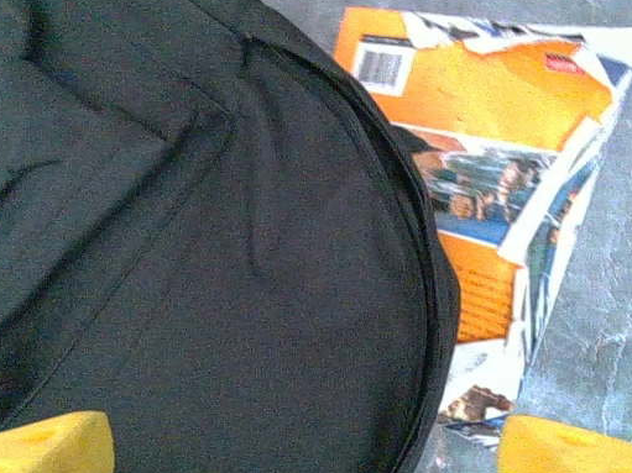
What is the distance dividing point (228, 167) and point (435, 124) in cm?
12.3

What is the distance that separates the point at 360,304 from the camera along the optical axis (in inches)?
10.26

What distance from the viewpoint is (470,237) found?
0.858 ft

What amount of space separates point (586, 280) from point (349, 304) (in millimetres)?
122

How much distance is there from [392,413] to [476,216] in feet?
0.371

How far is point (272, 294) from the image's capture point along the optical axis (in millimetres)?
278

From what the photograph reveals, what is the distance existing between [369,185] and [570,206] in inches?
3.95

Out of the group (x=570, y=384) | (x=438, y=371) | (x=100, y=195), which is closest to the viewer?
(x=438, y=371)

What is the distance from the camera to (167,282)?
29.5cm

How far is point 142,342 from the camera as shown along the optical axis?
0.294 m

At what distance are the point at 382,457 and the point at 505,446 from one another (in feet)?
0.567

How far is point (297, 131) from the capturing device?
281 mm

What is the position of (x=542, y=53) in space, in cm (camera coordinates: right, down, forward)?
(11.6, -9.3, 25.2)

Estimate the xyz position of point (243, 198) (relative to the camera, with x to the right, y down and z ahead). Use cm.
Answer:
(-4.3, -2.3, 28.8)

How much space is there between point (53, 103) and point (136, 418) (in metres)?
0.203

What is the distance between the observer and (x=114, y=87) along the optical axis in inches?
12.09

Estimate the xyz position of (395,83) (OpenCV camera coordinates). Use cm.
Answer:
(4.6, -8.8, 28.3)

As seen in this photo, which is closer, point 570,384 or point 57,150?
point 570,384

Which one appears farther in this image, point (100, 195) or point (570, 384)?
point (100, 195)

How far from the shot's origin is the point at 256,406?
270 mm

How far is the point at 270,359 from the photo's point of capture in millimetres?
272

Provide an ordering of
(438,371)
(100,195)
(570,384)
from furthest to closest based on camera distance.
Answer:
(100,195) → (570,384) → (438,371)

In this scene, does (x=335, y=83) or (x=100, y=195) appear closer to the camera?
(x=335, y=83)
